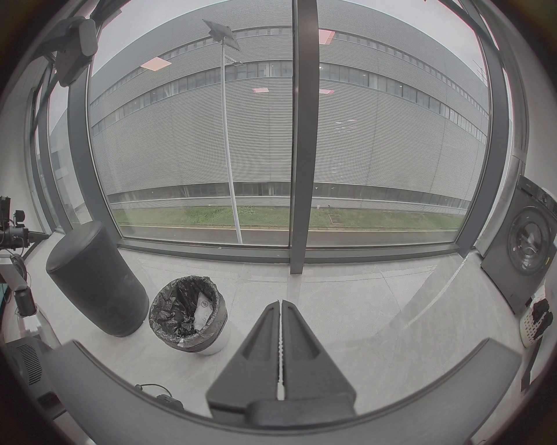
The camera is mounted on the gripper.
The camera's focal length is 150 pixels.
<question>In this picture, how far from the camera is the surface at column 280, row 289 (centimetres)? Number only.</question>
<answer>69.7</answer>
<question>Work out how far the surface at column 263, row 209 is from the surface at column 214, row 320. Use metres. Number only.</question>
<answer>0.543</answer>
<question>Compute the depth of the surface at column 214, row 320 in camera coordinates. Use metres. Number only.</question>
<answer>0.344</answer>
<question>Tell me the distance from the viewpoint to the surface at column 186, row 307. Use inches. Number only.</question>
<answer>17.2</answer>
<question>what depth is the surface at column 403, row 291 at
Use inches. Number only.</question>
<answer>23.6</answer>
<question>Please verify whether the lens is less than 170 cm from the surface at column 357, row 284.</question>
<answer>yes</answer>
